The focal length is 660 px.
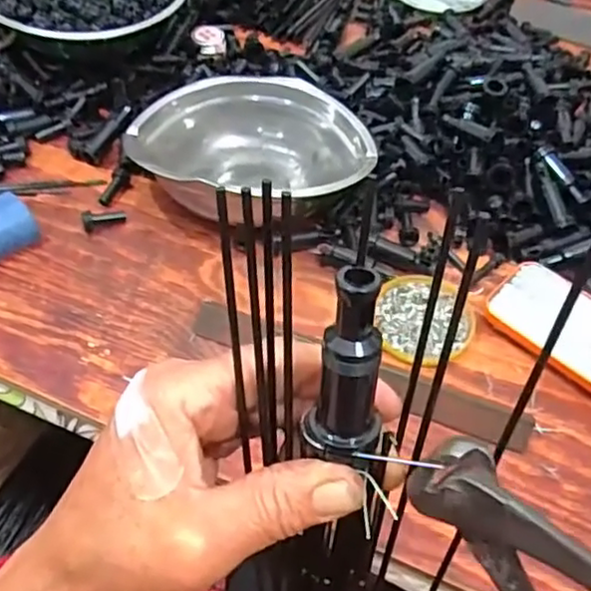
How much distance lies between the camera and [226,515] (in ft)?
0.677

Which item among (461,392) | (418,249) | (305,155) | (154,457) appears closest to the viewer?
(154,457)

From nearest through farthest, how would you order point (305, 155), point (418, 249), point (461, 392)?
point (461, 392) → point (418, 249) → point (305, 155)

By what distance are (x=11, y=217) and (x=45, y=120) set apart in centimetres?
15.4

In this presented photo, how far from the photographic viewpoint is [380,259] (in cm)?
57.6

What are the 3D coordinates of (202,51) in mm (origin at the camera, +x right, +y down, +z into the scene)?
(-105, -275, 741)

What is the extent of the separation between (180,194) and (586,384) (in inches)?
14.91

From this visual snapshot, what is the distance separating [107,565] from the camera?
20.6 centimetres

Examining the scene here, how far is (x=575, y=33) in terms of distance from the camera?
2.739ft

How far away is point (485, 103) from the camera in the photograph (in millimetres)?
674

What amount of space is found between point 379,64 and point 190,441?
61.7cm

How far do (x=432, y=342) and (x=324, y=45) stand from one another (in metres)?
0.429

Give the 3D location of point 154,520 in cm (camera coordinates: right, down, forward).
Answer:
(-4.4, 7.0, 20.4)

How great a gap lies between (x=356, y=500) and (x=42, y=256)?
1.456 ft

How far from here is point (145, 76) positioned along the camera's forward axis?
727 millimetres

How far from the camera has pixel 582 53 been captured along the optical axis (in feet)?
2.625

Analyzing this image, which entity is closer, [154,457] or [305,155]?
[154,457]

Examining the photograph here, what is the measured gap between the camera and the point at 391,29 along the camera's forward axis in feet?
2.666

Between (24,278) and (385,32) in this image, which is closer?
(24,278)

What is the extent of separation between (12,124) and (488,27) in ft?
1.901

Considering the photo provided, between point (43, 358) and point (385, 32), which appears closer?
point (43, 358)

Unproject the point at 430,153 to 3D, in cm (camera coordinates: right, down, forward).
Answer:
(13.0, -13.7, 63.7)

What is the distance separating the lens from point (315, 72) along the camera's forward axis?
72.0 centimetres
